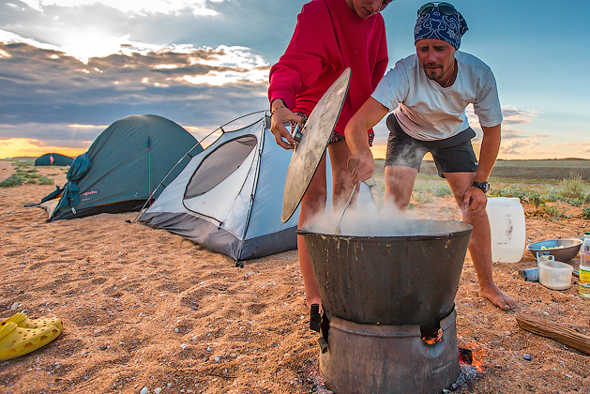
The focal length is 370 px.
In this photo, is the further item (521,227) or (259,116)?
(259,116)

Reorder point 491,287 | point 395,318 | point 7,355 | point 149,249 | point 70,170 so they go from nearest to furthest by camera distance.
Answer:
point 395,318, point 7,355, point 491,287, point 149,249, point 70,170

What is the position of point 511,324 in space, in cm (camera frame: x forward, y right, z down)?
(213, 131, 76)

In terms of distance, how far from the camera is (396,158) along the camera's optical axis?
2.45 metres

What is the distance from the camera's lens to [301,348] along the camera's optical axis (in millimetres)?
2035

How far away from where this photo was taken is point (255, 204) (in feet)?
13.1

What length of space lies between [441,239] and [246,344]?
1322mm

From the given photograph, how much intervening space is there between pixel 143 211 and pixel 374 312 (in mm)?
4953

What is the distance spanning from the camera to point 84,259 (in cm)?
398

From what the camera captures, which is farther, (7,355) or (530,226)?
(530,226)

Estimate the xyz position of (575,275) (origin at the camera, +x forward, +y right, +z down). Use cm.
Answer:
(292, 241, 67)

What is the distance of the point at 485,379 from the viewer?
160 centimetres

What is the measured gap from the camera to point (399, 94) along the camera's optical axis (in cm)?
202

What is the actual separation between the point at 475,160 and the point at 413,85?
721mm

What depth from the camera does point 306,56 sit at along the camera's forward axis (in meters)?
1.95

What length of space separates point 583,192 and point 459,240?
7762mm

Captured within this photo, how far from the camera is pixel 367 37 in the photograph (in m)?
2.07

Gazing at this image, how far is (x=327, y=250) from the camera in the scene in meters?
1.44

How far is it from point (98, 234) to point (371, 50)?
4.37 m

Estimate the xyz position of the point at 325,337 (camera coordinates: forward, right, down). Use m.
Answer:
(1.67, 0.15, 0.61)

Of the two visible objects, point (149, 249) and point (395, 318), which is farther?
point (149, 249)

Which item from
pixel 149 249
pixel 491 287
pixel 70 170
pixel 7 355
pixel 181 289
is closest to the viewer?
pixel 7 355

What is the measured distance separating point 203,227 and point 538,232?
4.13m
